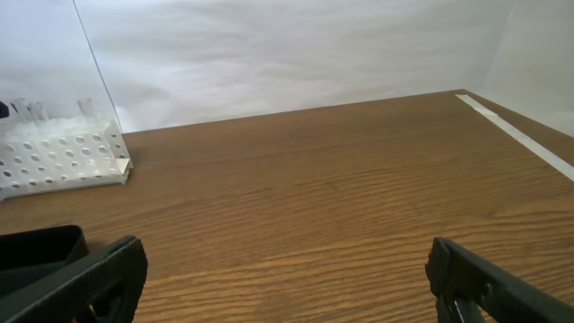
Moving straight along its axis, the tool tip reaches the level of the white translucent rack at (63, 152) after 0.26 meters.
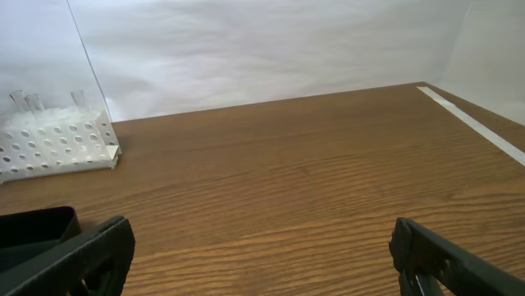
Moving straight along its axis, the tool tip reaches the level of the white translucent rack at (57, 140) after 0.26 meters.
